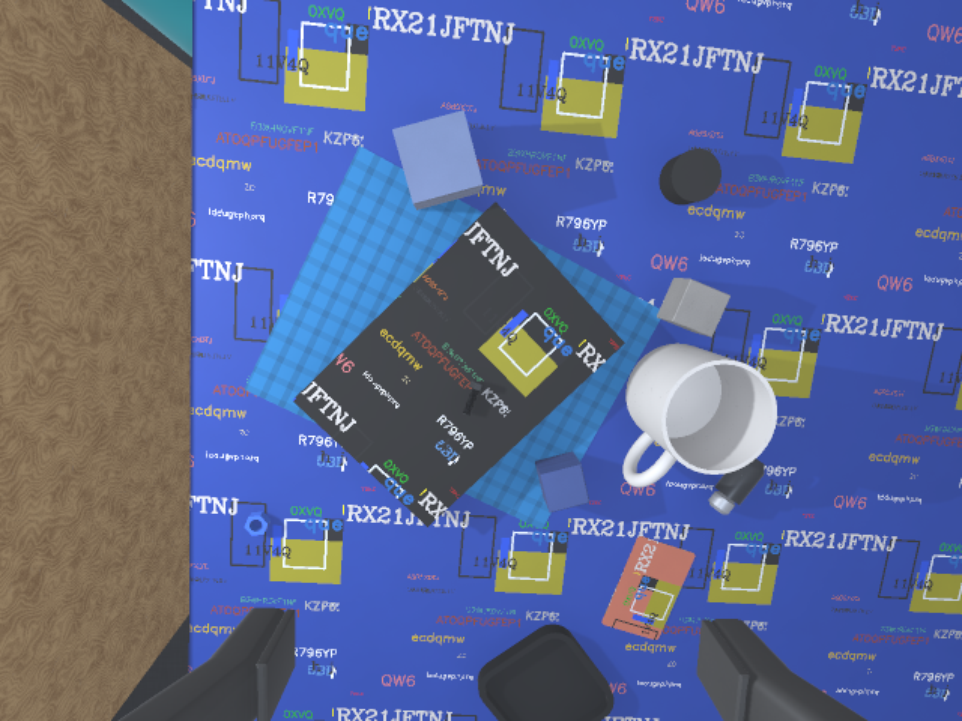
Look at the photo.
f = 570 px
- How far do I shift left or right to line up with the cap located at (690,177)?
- Right by 15 centimetres.
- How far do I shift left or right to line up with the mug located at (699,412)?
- Right by 18 centimetres.
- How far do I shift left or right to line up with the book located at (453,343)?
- Left by 2 centimetres.
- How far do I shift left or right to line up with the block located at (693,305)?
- Right by 16 centimetres.
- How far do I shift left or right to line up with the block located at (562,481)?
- Right by 6 centimetres.
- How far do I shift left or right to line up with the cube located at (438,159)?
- Left by 3 centimetres.
